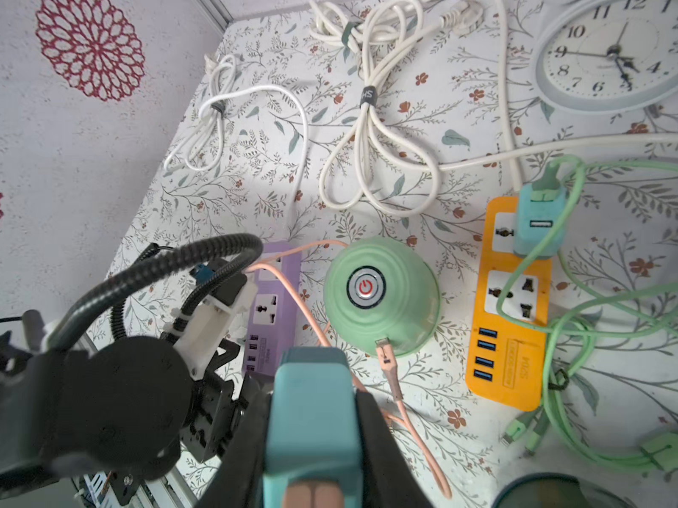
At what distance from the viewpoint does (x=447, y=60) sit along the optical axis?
0.36 m

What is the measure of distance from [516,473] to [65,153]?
801mm

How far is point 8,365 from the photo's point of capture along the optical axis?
137mm

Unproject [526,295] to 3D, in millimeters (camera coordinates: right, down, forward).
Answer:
(147, 31, 242)

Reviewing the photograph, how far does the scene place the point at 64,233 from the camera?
53.8cm

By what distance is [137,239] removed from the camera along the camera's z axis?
1.798 ft

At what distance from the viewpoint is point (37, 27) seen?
0.43 meters

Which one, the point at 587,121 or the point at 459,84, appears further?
the point at 459,84

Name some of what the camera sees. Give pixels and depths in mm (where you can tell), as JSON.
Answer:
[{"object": "teal plug", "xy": [310, 422], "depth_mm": 77}, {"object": "dark green grinder", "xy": [547, 494]}, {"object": "pink cord", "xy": [393, 382]}, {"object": "clock", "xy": [618, 62], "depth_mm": 240}]

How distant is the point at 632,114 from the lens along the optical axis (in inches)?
10.79

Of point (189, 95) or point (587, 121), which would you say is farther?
point (189, 95)

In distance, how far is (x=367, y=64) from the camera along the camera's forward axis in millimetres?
363

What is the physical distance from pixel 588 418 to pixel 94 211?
82.0 centimetres

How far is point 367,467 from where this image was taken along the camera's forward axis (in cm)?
7.2

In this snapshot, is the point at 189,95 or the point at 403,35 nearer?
the point at 403,35

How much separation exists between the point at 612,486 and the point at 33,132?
856mm

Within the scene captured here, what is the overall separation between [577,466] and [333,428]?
9.95 inches

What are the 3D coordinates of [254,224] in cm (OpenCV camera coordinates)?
(-13.2, -4.3, 42.6)
